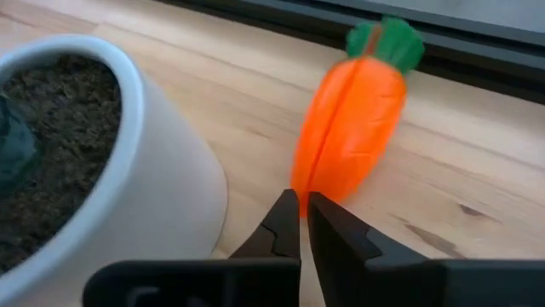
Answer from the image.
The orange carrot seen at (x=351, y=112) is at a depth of 113 millimeters.
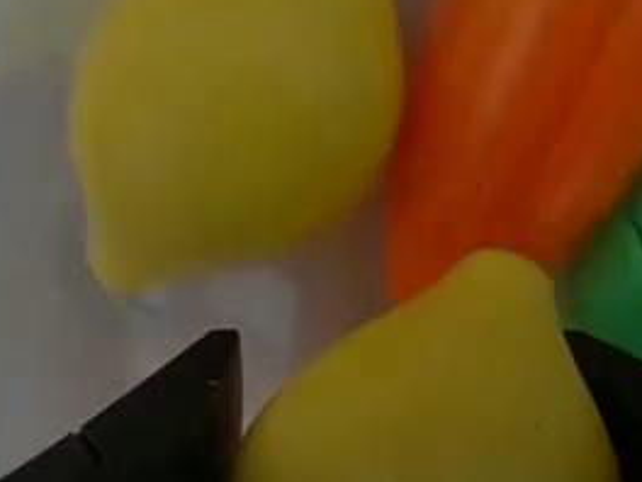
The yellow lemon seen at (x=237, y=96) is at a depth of 99 millimeters.
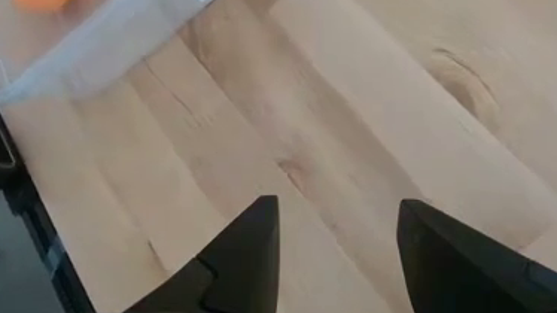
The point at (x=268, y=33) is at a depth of 290 millimeters.
